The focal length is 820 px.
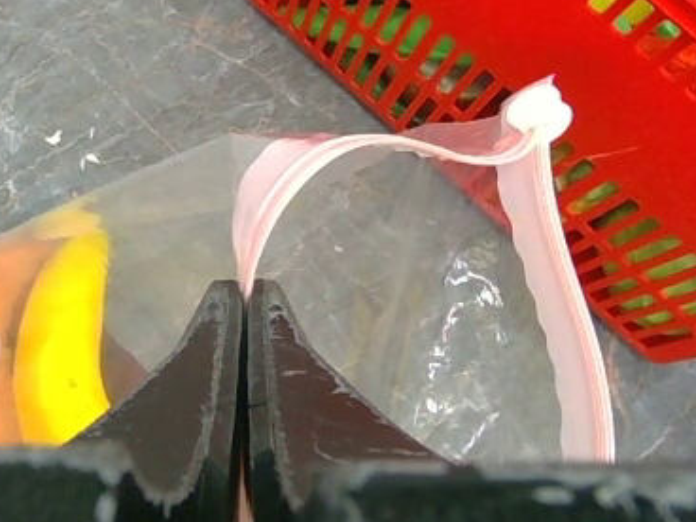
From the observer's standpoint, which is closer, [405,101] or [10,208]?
[10,208]

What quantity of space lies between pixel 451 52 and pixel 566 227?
0.131 m

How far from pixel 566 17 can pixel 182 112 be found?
234mm

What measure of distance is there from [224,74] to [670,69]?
269 millimetres

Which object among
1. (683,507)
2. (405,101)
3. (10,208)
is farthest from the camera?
(405,101)

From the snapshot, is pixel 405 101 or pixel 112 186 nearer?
pixel 112 186

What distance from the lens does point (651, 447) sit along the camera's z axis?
0.548 metres

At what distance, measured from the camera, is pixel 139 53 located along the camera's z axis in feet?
1.662

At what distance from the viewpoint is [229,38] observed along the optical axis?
1.770 ft

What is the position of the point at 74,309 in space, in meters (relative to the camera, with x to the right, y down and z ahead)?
(-0.107, 0.019, 0.312)

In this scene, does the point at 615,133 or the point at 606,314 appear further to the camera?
the point at 606,314

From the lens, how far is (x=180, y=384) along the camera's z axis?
0.320ft

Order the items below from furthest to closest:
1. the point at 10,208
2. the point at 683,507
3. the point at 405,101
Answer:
the point at 405,101 → the point at 10,208 → the point at 683,507

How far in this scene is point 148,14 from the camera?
1.710 feet

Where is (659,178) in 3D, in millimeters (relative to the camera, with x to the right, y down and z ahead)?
(160, -44, 442)

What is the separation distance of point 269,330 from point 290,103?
43.6 cm

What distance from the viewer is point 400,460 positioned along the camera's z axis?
7.6 centimetres

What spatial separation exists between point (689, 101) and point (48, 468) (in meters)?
0.410

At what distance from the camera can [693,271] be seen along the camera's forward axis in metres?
0.476

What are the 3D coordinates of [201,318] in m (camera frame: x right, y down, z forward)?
(-0.023, 0.009, 0.126)

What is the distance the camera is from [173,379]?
0.099 meters

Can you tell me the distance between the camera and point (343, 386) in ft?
0.328

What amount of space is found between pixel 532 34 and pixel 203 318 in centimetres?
34.2
